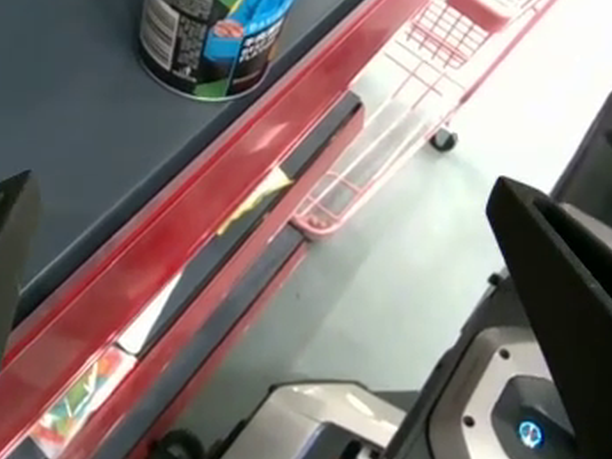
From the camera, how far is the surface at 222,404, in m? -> 1.15 metres
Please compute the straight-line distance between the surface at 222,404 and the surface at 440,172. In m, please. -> 0.88 metres
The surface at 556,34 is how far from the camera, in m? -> 2.10 metres
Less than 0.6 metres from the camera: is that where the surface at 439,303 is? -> No
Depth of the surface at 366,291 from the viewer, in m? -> 1.38 metres
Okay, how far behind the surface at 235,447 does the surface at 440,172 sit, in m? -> 0.71 metres
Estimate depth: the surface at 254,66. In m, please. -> 0.26 metres
